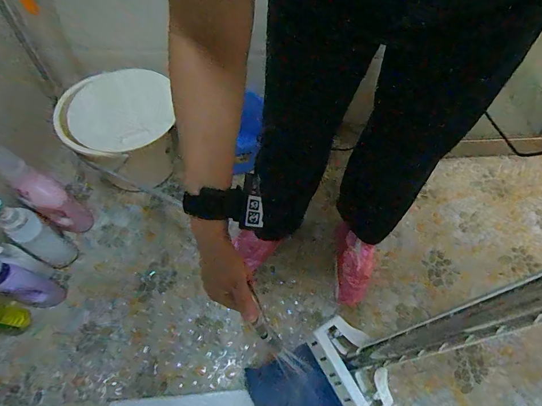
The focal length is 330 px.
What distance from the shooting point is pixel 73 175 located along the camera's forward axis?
1.054m

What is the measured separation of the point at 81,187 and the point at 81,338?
0.436m

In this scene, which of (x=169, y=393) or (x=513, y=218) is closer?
(x=169, y=393)

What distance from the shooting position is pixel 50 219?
3.141ft

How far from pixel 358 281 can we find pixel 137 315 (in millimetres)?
631

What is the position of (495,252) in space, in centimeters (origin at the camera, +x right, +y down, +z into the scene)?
(74.7, 16.5, 106.1)

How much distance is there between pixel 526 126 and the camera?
3.774 feet

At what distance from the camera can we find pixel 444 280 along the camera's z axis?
1.024 metres

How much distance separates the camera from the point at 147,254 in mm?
1063

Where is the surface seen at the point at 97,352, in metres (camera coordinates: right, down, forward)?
(-0.449, 0.389, 0.907)

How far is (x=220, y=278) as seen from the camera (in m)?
1.039

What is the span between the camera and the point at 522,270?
3.333 ft

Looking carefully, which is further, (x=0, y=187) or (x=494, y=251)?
(x=494, y=251)

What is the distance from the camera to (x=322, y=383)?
0.894m

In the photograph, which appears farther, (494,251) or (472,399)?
(494,251)

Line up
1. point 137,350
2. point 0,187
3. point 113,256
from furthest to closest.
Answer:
point 113,256 → point 137,350 → point 0,187

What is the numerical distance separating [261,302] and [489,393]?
0.680 meters

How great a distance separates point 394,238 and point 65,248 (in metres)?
0.991

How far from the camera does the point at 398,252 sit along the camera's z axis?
3.482 ft

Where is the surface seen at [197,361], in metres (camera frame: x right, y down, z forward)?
(-0.196, 0.431, 0.926)

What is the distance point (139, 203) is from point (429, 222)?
3.207 feet

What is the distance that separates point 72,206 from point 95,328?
0.357 meters

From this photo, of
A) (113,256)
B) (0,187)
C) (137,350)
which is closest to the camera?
(0,187)
